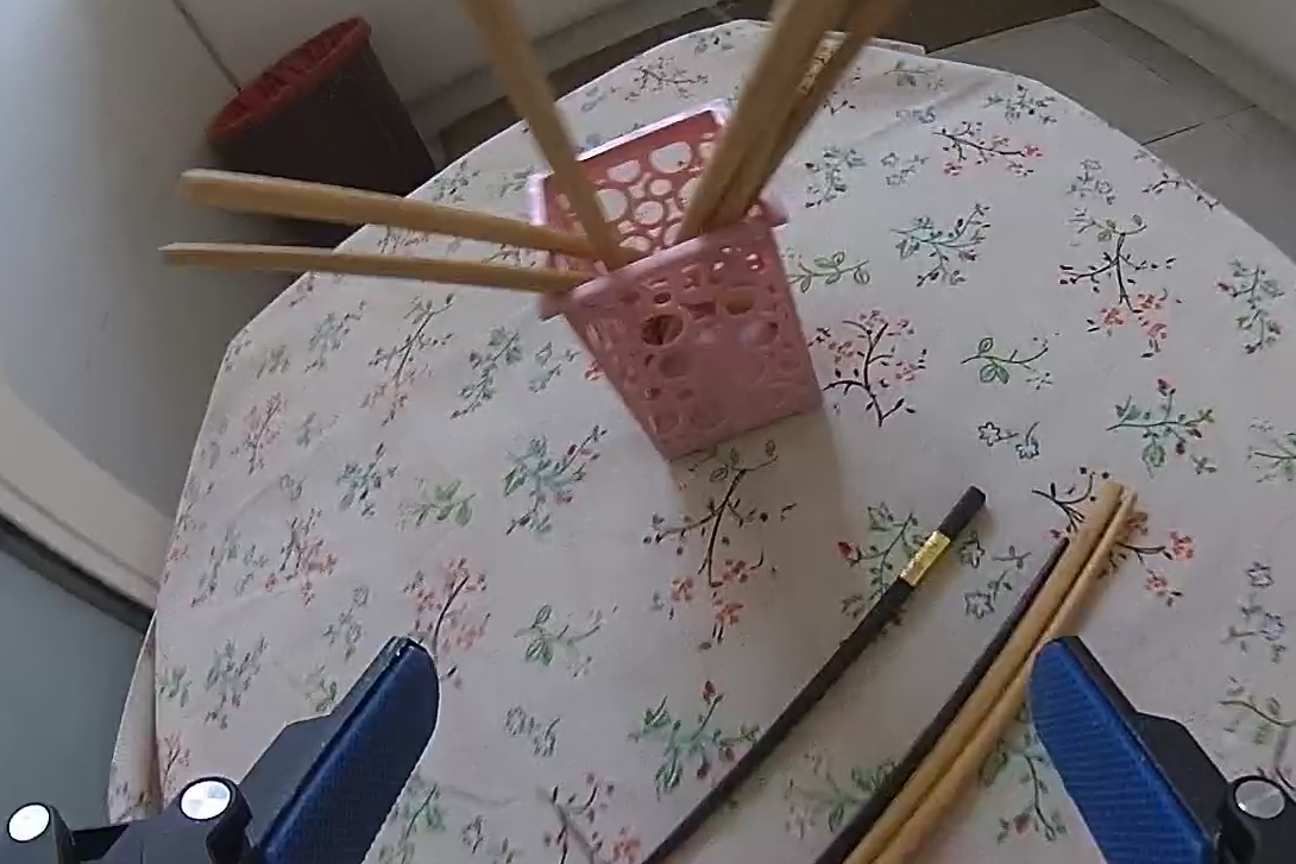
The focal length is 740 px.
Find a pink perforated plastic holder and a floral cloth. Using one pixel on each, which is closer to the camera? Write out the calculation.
Pink perforated plastic holder: pixel (694, 333), depth ≈ 23.5 cm
Floral cloth: pixel (1025, 311), depth ≈ 28.6 cm
Comparison: 23.5 < 28.6
Closer: pink perforated plastic holder
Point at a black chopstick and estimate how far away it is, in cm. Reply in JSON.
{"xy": [960, 516], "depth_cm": 24.2}
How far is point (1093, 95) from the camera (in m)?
0.75
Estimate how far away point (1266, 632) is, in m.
0.19
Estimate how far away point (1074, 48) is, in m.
0.82
